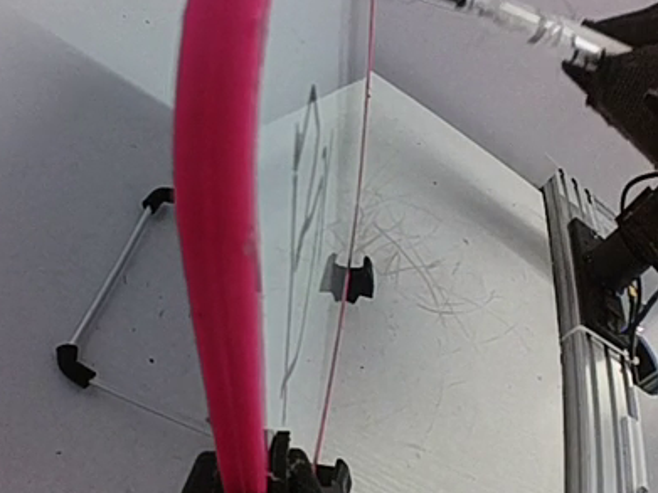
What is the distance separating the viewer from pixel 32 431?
0.814 ft

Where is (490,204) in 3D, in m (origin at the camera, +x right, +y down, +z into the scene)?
(0.189, -0.046, 0.653)

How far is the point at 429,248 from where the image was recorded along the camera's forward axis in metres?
0.530

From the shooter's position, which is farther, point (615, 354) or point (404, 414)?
point (615, 354)

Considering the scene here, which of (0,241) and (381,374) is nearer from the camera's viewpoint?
(0,241)

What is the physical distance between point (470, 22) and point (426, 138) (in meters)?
0.170

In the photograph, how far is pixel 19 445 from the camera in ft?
0.788

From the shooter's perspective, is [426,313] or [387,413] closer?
[387,413]

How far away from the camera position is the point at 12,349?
0.874 feet

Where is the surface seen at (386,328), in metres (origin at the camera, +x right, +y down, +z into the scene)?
(0.044, 0.062, 0.431)

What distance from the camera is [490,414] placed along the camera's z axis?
431mm

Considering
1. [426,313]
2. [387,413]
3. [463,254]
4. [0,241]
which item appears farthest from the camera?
[463,254]

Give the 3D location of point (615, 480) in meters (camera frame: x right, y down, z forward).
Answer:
(0.256, 0.210, 0.442)

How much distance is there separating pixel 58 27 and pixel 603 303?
63.9cm

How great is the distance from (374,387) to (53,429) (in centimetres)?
21.3

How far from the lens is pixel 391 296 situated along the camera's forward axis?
1.501ft

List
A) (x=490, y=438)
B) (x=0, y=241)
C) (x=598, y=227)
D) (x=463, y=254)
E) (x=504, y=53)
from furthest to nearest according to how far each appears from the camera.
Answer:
(x=598, y=227)
(x=504, y=53)
(x=463, y=254)
(x=490, y=438)
(x=0, y=241)

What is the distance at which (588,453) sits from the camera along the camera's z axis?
447 mm

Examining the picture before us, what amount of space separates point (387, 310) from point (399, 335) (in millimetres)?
22

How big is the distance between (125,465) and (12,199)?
0.588ft

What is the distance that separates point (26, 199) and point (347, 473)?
0.258 metres

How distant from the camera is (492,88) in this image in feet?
2.398

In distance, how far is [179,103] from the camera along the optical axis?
44mm
